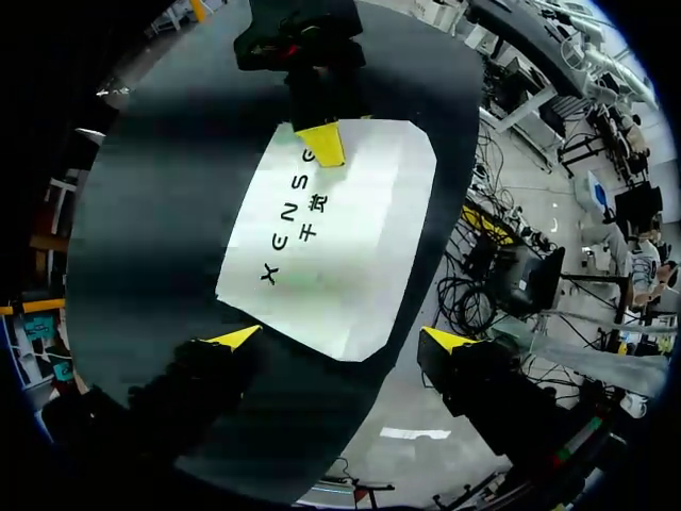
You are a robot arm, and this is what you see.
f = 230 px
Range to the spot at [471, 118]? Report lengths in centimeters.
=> 27.4
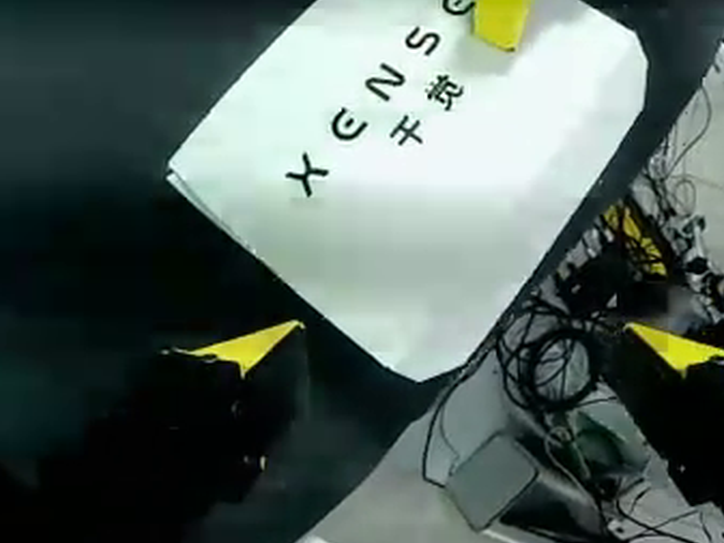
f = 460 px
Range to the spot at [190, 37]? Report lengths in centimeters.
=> 22.7
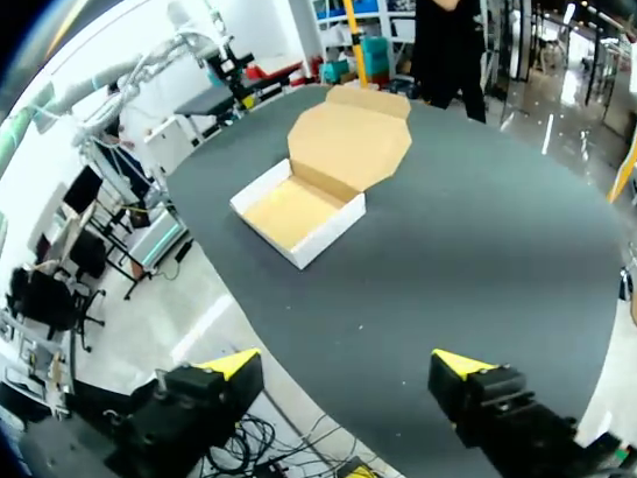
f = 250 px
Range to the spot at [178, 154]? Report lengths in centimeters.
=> 250.7
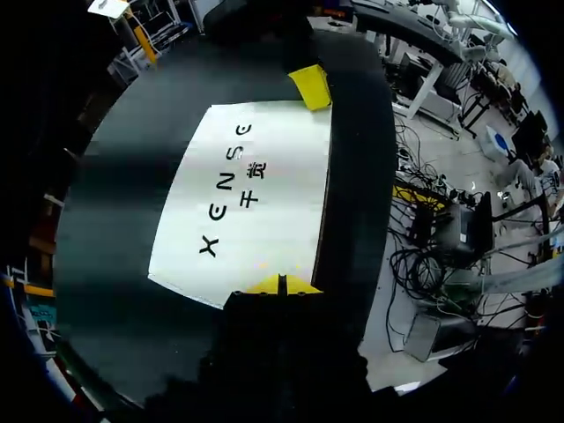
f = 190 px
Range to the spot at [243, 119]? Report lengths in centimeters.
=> 15.5
